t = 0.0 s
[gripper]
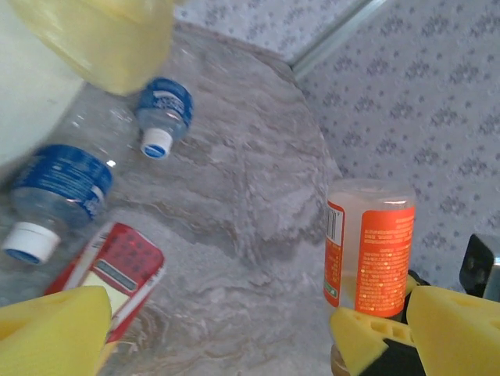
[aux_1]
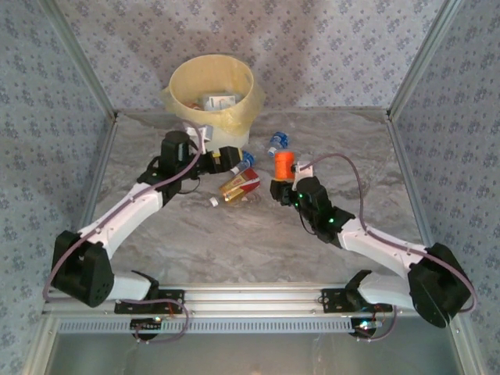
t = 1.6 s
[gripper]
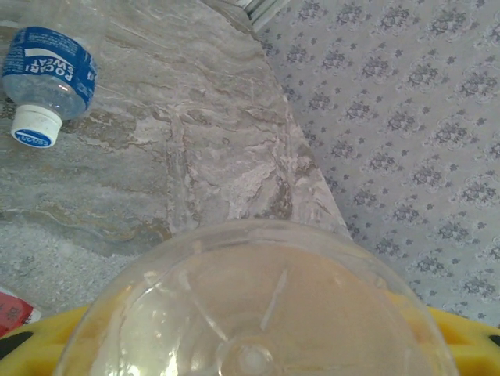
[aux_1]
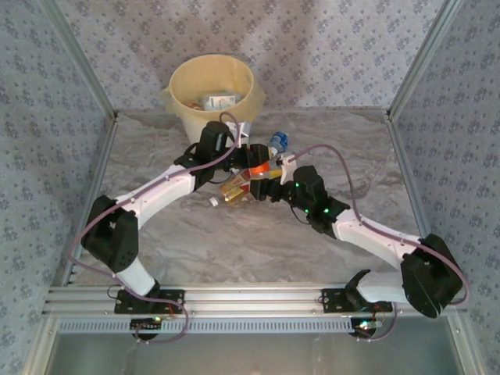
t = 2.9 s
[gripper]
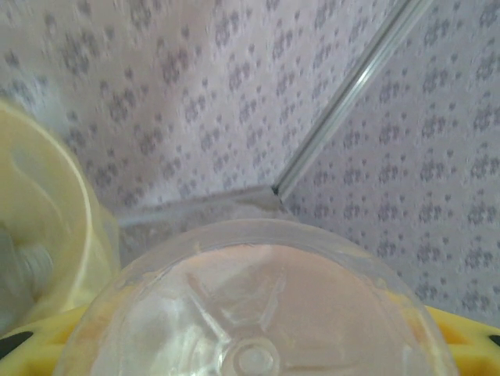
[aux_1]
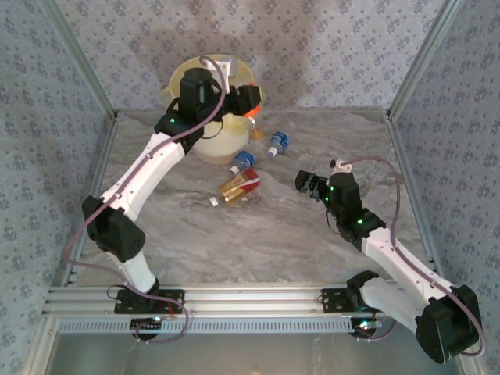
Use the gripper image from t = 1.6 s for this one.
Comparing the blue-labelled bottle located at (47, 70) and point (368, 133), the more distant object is point (368, 133).
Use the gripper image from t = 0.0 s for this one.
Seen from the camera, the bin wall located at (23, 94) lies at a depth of 14.8 cm.
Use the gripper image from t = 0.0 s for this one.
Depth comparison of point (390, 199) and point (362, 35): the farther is point (362, 35).
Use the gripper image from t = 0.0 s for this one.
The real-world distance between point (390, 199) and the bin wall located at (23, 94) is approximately 20.8 cm.
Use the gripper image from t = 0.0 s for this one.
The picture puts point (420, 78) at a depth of 64.5 cm.
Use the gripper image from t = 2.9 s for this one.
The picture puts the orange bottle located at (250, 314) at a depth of 6.1 cm.
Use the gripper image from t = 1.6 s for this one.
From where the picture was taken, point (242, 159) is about 46.2 cm away.
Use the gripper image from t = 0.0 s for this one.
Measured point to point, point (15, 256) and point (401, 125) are 70.8 cm apart.
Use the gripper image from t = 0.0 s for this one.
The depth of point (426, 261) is 67.7 cm.
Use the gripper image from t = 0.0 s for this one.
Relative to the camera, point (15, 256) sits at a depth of 22.5 cm.
